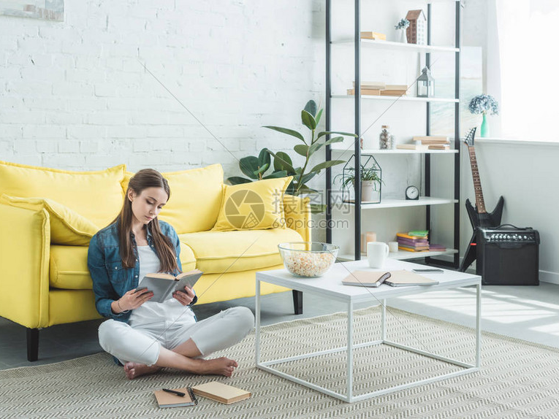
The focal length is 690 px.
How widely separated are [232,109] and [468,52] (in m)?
1.87

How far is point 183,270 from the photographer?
306 cm

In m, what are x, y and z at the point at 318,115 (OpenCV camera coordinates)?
(0.25, -0.60, 4.41)

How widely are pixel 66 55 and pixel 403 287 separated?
2.26m

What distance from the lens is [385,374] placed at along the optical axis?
261 centimetres

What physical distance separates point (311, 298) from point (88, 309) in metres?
1.47

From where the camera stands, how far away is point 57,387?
245 cm

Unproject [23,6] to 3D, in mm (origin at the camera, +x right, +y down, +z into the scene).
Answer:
(-1293, -1022, 3481)

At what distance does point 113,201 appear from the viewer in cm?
334

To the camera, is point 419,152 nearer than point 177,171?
No

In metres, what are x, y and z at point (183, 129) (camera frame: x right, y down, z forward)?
(-0.58, -0.48, 4.12)

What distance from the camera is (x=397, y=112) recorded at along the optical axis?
5.01 metres

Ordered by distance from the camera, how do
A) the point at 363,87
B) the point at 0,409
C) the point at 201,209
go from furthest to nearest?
the point at 363,87
the point at 201,209
the point at 0,409

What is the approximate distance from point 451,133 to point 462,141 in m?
0.28

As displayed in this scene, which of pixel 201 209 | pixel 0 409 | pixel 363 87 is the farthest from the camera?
pixel 363 87

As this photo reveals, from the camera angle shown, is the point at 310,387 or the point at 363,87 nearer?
the point at 310,387

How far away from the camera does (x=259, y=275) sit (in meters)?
2.66

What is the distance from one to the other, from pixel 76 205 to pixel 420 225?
2868 mm

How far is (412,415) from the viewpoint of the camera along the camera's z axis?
2.19 m

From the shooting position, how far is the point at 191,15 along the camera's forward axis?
4.09m

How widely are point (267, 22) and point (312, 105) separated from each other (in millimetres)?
606

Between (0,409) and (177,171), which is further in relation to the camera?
(177,171)

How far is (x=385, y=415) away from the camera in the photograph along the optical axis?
2.19 metres
